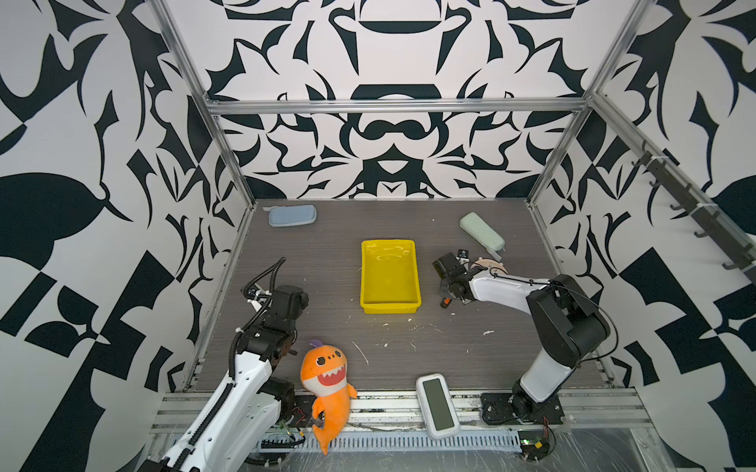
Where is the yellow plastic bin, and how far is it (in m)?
(390, 283), 1.004 m
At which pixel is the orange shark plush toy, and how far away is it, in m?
(323, 370), 0.734 m
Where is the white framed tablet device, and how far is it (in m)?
(438, 410), 0.714 m
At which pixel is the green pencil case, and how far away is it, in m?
(489, 238), 1.085 m
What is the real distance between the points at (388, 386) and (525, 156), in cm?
92.8
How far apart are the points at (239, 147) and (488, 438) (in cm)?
117.3
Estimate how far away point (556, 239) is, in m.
1.137
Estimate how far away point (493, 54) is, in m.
0.844
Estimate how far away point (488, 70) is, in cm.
88.6
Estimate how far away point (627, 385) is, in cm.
81.0
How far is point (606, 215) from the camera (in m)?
0.883
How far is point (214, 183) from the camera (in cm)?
103.4
